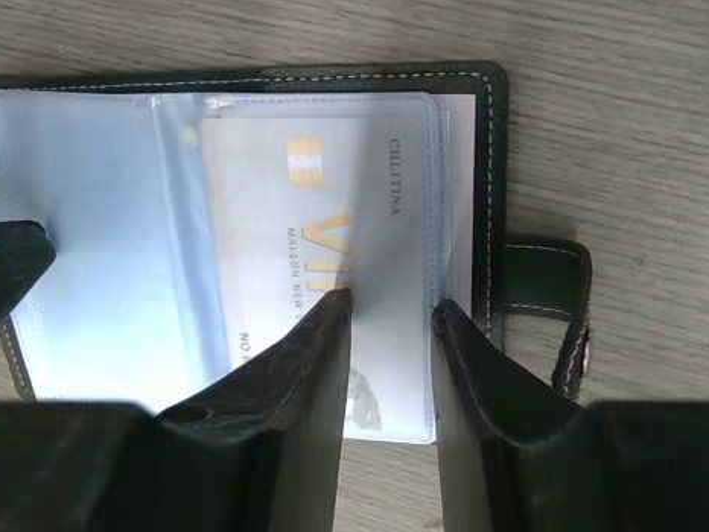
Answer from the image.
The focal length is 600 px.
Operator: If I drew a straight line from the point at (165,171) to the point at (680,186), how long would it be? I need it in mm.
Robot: 124 mm.
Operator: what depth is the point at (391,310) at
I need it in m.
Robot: 0.151 m.
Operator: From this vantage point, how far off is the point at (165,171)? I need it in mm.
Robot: 154 mm.
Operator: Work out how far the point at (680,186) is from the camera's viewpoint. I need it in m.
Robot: 0.127 m.
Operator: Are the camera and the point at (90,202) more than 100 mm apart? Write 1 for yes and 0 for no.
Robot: 1
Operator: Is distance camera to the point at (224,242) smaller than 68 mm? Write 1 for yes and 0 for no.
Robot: 0
